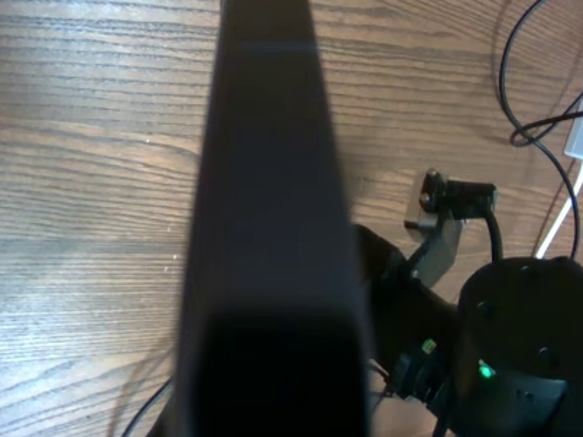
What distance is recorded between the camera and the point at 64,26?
238 mm

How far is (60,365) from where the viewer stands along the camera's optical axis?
31.1 centimetres

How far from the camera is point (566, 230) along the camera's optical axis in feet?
2.15

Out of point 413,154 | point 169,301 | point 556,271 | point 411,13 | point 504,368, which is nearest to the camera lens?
point 504,368

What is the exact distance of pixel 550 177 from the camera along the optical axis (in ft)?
1.91

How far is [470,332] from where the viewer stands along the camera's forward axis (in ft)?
0.65

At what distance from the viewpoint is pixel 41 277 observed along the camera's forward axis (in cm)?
28.1

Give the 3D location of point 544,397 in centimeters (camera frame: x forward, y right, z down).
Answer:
(19.2, 9.5, 6.8)

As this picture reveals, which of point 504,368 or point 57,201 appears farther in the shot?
point 57,201

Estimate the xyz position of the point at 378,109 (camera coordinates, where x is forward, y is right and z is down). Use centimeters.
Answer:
(38.9, 6.9, -8.9)

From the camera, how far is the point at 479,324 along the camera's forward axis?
0.20 meters

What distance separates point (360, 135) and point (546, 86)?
0.804 feet

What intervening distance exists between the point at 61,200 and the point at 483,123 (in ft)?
1.28

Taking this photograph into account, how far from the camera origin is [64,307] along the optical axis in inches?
11.68

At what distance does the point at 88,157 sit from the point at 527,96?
0.43 m

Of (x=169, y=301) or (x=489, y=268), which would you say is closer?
(x=489, y=268)

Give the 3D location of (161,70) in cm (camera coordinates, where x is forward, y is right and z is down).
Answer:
(27.6, -8.0, -9.0)

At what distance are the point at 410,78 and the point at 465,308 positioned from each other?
244 mm

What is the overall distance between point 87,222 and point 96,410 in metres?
0.24

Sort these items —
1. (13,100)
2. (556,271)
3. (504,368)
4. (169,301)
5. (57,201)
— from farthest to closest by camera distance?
(169,301) → (57,201) → (13,100) → (556,271) → (504,368)

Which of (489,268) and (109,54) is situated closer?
(489,268)

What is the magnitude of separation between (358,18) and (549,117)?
295mm

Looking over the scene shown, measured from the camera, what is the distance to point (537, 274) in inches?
8.32
